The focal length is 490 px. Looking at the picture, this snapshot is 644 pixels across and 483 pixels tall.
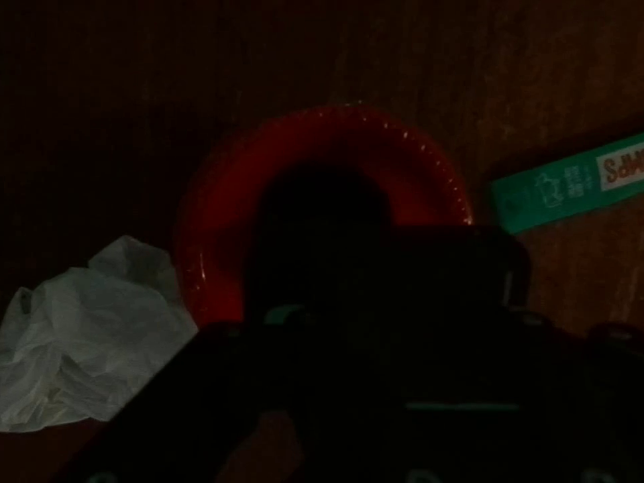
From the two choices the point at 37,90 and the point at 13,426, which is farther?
the point at 13,426

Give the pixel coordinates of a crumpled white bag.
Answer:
(86, 341)

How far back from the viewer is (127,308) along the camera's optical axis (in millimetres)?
280

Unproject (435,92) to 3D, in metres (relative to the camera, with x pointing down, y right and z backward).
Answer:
(-0.084, 0.063, -0.281)

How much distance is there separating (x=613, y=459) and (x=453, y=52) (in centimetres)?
24.6

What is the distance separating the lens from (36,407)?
0.955 ft

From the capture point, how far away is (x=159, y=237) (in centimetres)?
28.7

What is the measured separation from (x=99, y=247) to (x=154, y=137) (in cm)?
7.3

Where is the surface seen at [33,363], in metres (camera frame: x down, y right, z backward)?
(0.073, -0.172, -0.285)

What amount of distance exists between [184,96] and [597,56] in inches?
9.13

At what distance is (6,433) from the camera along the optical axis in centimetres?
30.2

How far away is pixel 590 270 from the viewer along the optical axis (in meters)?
0.31

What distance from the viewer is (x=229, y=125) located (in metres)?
0.28

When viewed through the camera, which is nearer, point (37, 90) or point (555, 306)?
point (37, 90)

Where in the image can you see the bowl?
[227, 181]

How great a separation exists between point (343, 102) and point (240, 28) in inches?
2.73

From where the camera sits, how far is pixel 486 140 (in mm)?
287

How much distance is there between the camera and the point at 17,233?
0.28 meters
